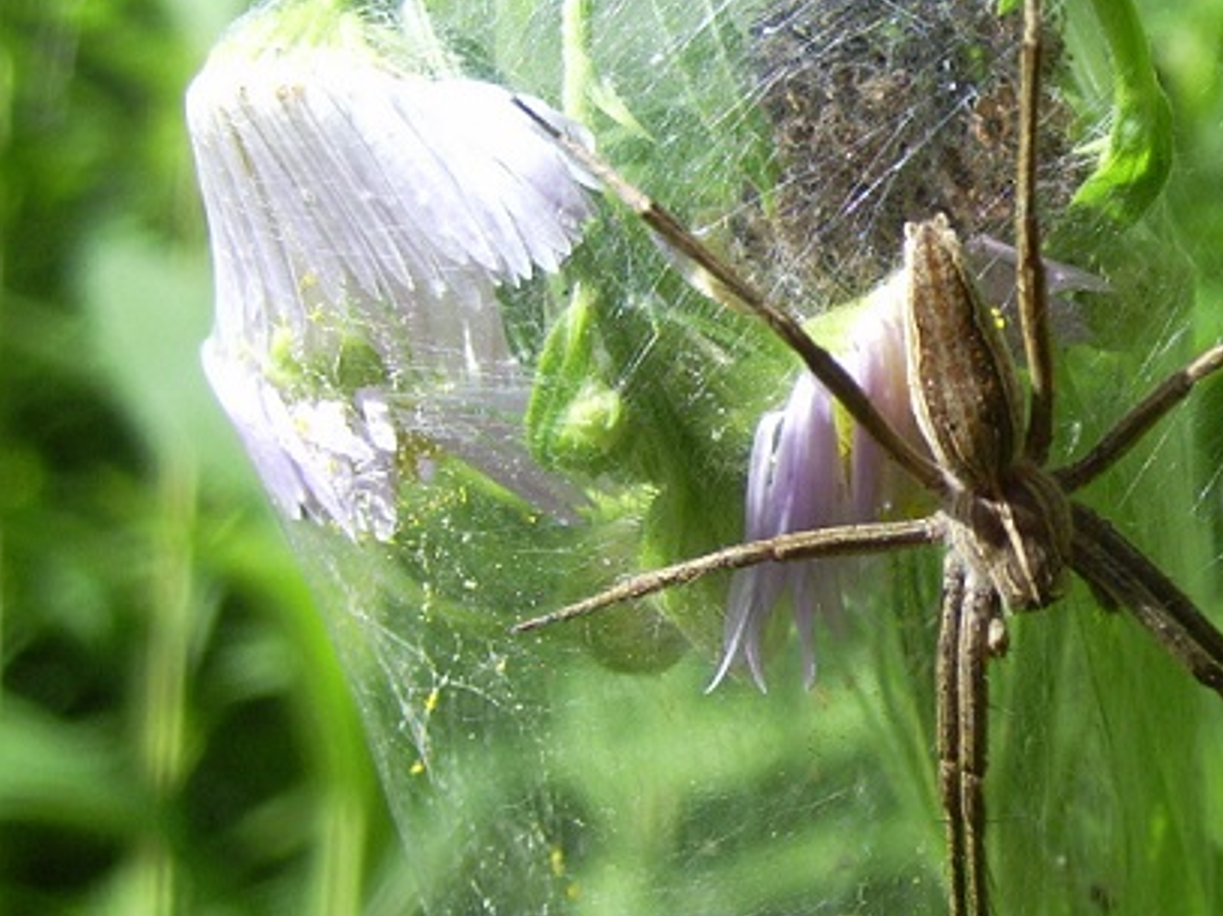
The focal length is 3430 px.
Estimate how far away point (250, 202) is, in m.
0.12
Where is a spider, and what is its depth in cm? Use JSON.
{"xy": [1002, 506], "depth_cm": 12.6}
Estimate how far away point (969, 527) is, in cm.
12.5
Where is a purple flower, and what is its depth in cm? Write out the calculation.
Location: (374, 271)
Opposite edges: (350, 49), (392, 530)
Size in the image = √((392 − 350)² + (530 − 49)²) = 483 px
True size ≈ 1.7 cm
Distance from the camera = focal length × true size ÷ size in the image = 3430 × 1.7 ÷ 483 = 12.1 cm
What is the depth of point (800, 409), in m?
0.12
